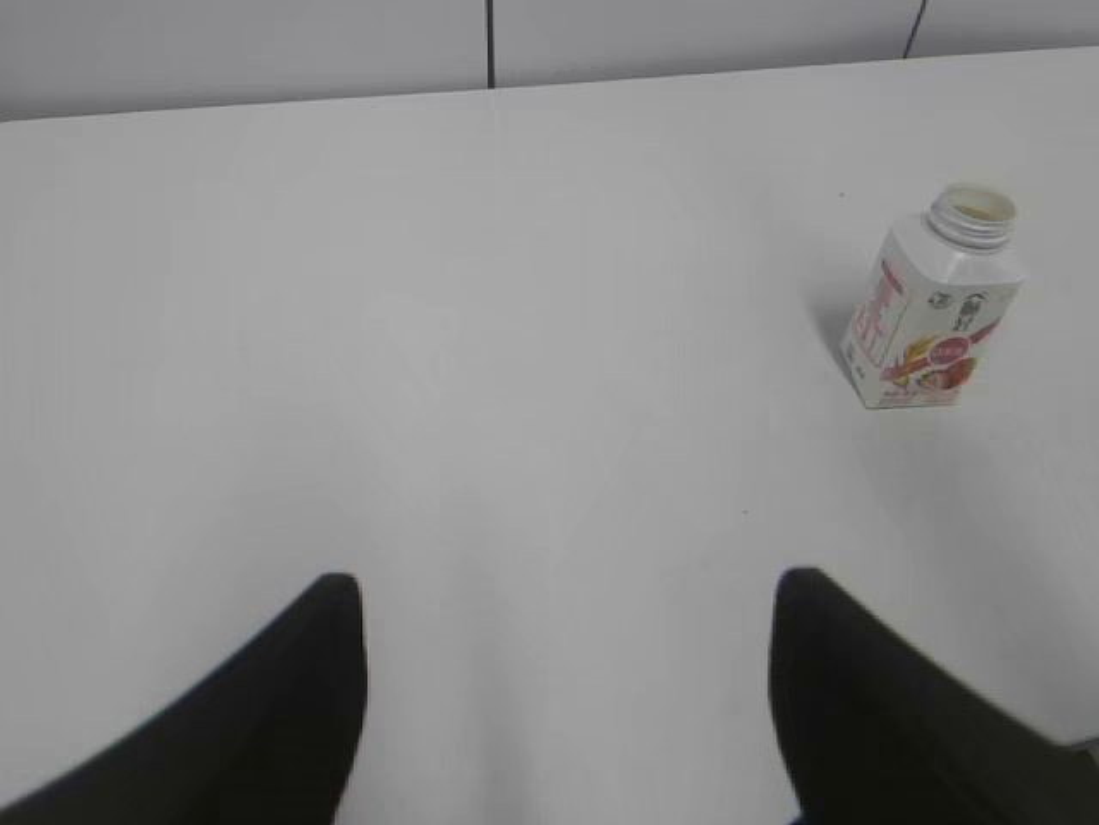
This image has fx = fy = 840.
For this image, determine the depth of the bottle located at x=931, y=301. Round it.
~41 cm.
